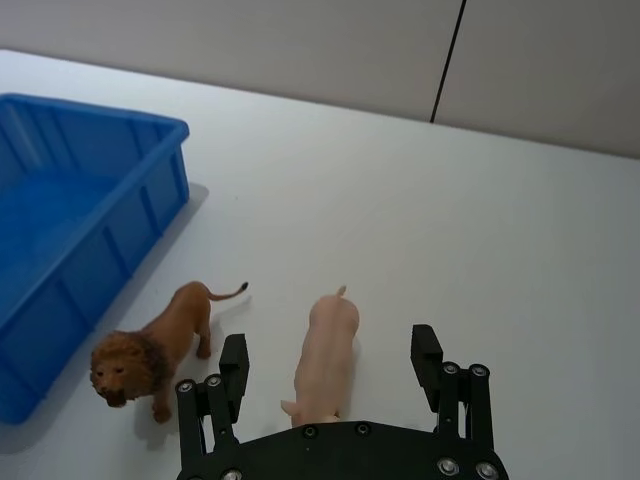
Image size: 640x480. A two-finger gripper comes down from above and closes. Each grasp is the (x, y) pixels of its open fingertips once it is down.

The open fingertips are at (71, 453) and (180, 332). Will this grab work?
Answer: No

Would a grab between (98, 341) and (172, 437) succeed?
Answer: Yes

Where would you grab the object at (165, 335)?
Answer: [[121, 324], [214, 363]]

